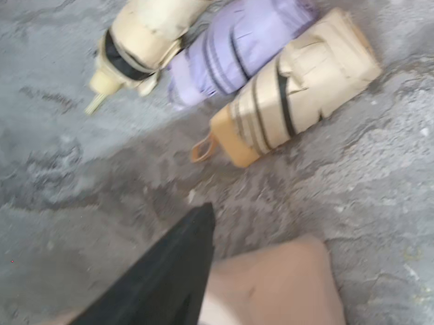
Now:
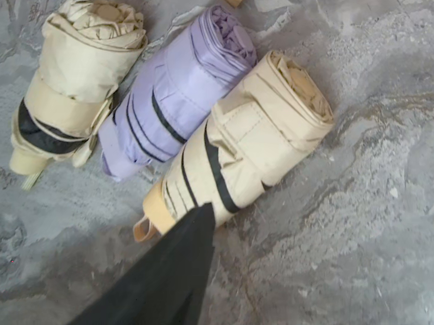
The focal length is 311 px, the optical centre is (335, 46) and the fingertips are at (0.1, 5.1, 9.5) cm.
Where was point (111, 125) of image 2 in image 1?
[183, 59]
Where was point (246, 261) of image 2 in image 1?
[290, 182]
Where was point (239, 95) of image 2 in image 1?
[310, 37]
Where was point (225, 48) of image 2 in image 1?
[298, 1]
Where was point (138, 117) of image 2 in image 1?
[216, 51]
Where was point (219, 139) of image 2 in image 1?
[289, 71]
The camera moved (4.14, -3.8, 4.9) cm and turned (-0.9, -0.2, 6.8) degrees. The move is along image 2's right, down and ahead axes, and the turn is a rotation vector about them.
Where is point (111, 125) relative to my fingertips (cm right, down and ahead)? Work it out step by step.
Same point in image 1: (183, 59)
Lens distortion: small
Corrected for the turn = (183, 59) rotated by (0.9, 0.2, -6.8) degrees = (187, 72)
Shift in x = 187 - 111 = 76 px
Pixels from centre = 187 - 335 = -148 px
Depth = (focal length · move right - pixels from centre · move ahead) / shift = (311 · 4.14 - (-148) · 4.9) / 76 = (1287.54 - (-725.2)) / 76 = 2012.74 / 76 = 26.5 cm
Right of the camera ≈ -19.0 cm
Down from the camera ≈ 6.3 cm
From the fingertips = (right, down, depth) - fingertips = (-19.0, 6.3, 26.5) - (0.1, 5.1, 9.5) = (-19.1, 1.2, 17.0) cm
Is that point where the fingertips would close? no
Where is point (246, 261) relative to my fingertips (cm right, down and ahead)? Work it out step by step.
Same point in image 1: (290, 182)
Lens distortion: small
Corrected for the turn = (290, 182) rotated by (0.9, 0.2, -6.8) degrees = (307, 180)
Shift in y = 180 - 261 = -81 px
Pixels from centre = 180 - 46 = 134 px
Depth = (focal length · move down - pixels from centre · move ahead) / shift = (311 · (-3.8) - 134 · 4.9) / (-81) = (-1181.8 - 656.6) / (-81) = -1838.4 / (-81) = 22.7 cm
Right of the camera ≈ -6.5 cm
Down from the camera ≈ 14.7 cm
From the fingertips = (right, down, depth) - fingertips = (-6.5, 14.7, 22.7) - (0.1, 5.1, 9.5) = (-6.6, 9.6, 13.2) cm
Is that point where the fingertips would close? no
